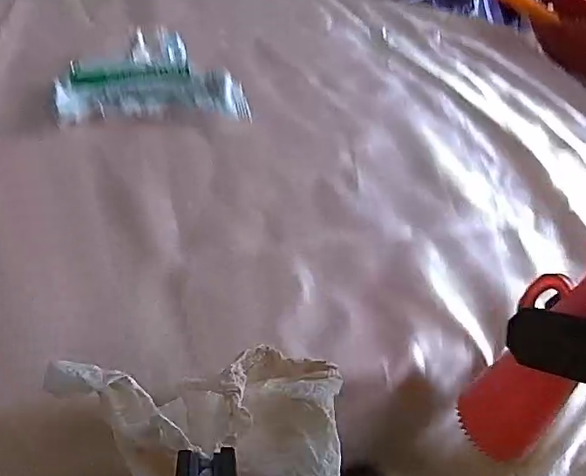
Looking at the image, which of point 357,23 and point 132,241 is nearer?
point 132,241

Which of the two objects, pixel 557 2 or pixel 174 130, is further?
pixel 557 2

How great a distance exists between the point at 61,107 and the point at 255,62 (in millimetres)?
167

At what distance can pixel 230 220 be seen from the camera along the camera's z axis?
0.26 metres

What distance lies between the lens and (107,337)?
0.20 meters

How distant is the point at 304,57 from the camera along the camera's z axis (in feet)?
1.44

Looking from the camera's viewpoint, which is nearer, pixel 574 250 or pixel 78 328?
pixel 78 328

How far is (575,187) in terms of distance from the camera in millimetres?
374

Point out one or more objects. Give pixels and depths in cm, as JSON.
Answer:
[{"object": "counter", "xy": [119, 223], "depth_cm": 24.6}, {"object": "flat plastic wrapper", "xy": [150, 96], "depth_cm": 32.0}, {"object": "crumpled tissue", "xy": [268, 419], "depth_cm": 12.8}]

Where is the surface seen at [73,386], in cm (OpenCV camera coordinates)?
(-5.5, 3.7, 12.4)

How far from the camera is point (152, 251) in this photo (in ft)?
0.77

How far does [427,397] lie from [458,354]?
0.077 ft

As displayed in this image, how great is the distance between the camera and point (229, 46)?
43.0 cm

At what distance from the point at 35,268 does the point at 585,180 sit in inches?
15.56

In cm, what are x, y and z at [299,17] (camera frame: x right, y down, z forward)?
(1.3, -22.9, 52.3)

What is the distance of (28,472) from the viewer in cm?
18.6

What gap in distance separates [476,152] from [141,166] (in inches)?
9.18

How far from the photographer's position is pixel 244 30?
46.3 centimetres
